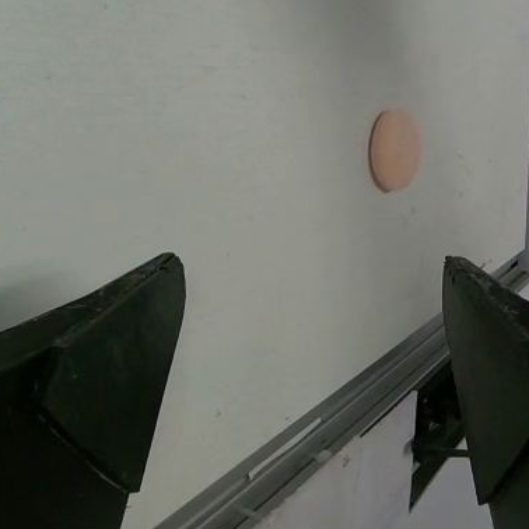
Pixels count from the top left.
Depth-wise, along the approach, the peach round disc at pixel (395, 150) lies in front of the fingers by 7.8 inches.
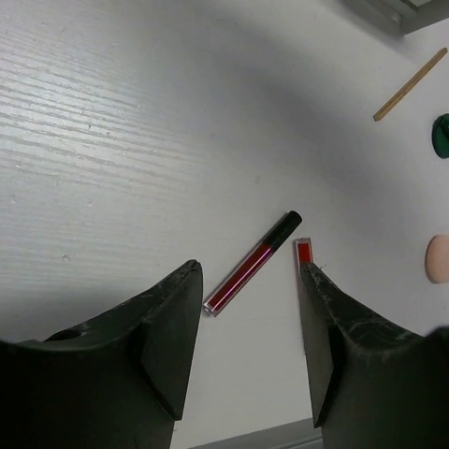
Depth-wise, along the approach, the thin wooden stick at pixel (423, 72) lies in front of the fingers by 12.0 inches.
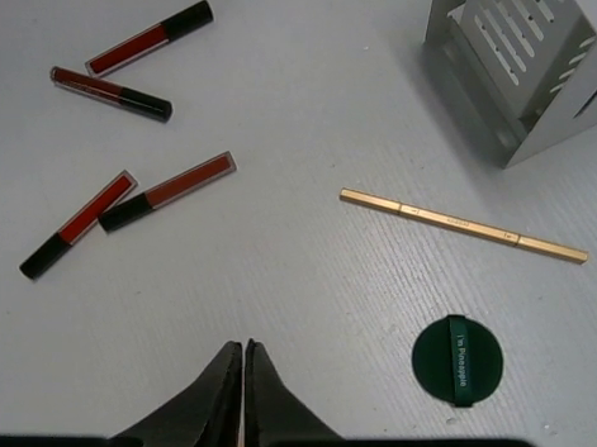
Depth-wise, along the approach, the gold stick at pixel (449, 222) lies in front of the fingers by 6.0 inches.
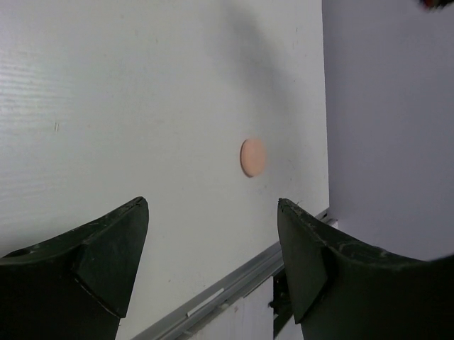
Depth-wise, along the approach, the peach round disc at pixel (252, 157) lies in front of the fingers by 8.1 inches.
